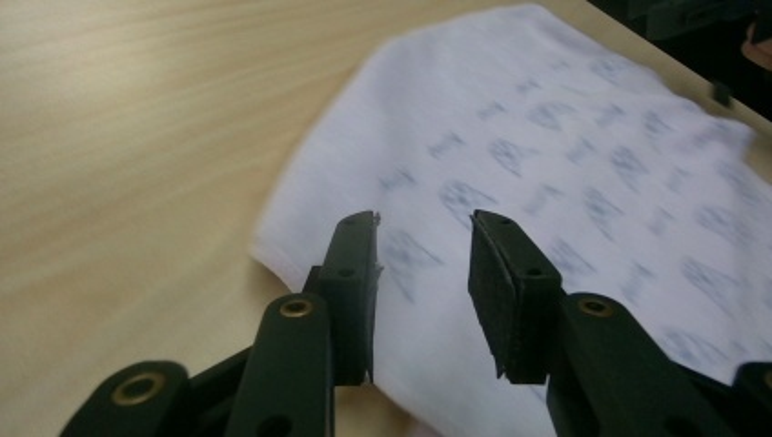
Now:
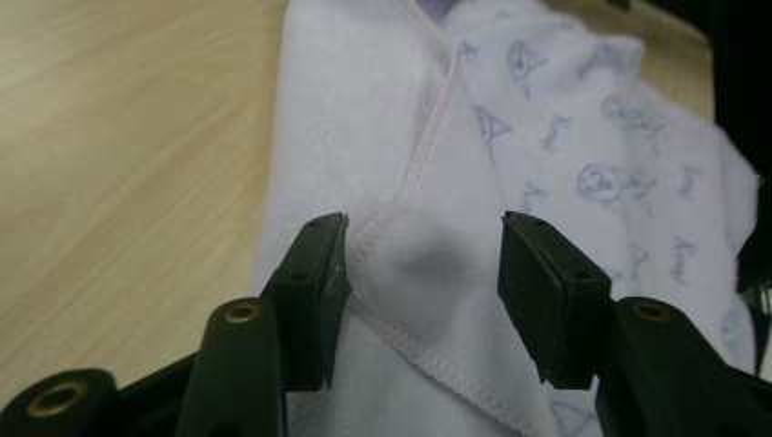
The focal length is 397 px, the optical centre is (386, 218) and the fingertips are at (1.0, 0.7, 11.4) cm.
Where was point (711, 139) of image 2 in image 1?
out of view
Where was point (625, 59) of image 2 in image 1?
[738, 138]
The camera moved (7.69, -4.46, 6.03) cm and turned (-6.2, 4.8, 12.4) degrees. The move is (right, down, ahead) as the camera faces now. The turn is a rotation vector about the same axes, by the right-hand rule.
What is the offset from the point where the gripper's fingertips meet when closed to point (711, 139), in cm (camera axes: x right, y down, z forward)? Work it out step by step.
Same point in image 1: out of view, so can't triangulate
Depth ~ 22.4 cm
Right of the camera ~ 18.6 cm
Down from the camera ~ -4.6 cm
From the fingertips = (right, down, depth) - fingertips = (18.6, -4.6, 22.4) - (1.0, 0.7, 11.4) = (17.6, -5.3, 11.0) cm
Would closing now pinch that exact spot? no
